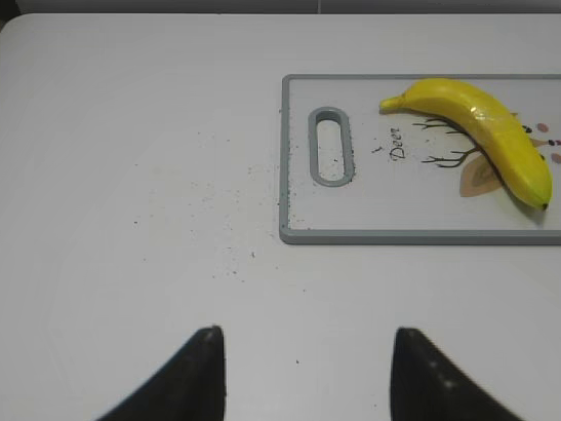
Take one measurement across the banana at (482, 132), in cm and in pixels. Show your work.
Real size ≈ 16.1 cm
Edge pixels: (410, 87), (551, 176)
Size in pixels = √((551 − 410)² + (176 − 87)²) = 167 px
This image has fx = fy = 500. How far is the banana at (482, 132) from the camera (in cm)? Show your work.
Depth = focal length × real size ÷ size in pixels = 500 × 16.1 ÷ 167 = 48.2 cm
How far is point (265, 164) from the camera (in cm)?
47.2
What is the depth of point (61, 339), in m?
0.363
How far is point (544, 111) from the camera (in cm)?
50.6
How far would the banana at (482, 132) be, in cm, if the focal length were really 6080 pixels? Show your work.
Depth = focal length × real size ÷ size in pixels = 6080 × 16.1 ÷ 167 = 586.2 cm
